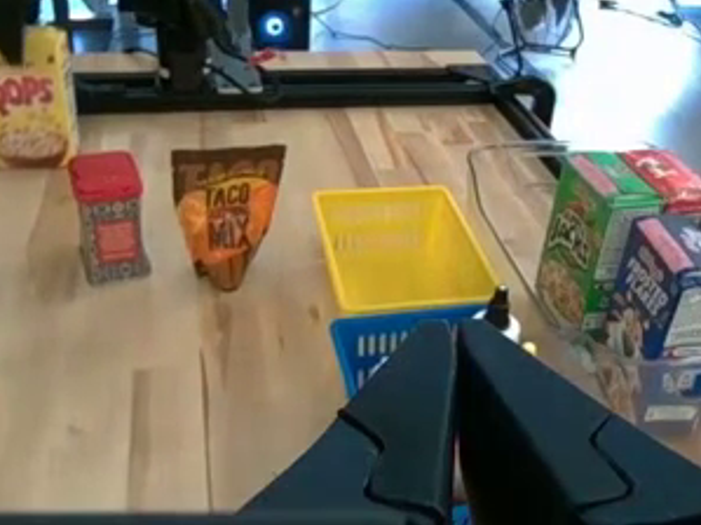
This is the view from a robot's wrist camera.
### More than 0.1 meters wide: is that true of the taco mix packet at x=226, y=179?
No

### Which would the camera see as farther away: the green carton at x=606, y=198 or the yellow basket at x=404, y=254?
The yellow basket

### Depth reading at the taco mix packet at x=226, y=179?
0.546 meters

